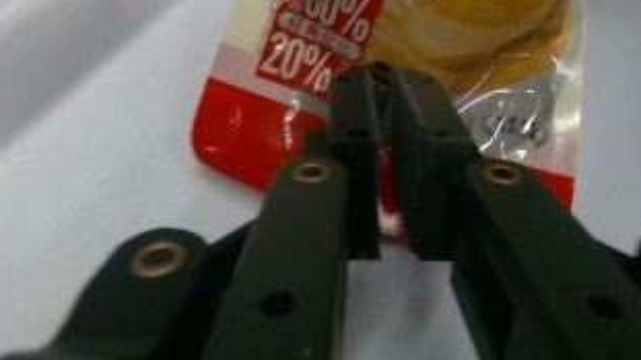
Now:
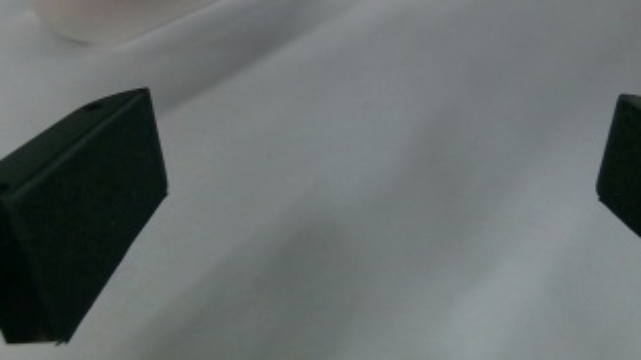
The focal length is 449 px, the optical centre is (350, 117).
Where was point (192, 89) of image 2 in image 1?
out of view
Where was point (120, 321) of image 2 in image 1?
out of view
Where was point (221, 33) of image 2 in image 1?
[3, 67]
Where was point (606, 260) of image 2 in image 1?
hidden
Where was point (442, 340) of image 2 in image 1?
out of view
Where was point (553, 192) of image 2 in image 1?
hidden
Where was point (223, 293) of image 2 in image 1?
out of view
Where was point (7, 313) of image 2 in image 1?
on the gripper
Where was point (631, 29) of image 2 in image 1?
out of view
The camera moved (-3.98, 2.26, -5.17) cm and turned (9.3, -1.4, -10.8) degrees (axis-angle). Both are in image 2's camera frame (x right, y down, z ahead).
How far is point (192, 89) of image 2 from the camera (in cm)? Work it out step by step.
In image 1: out of view, so can't triangulate
Depth ≈ 16.5 cm
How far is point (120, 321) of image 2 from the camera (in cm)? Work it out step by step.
In image 1: out of view, so can't triangulate
Depth ≈ 12.1 cm
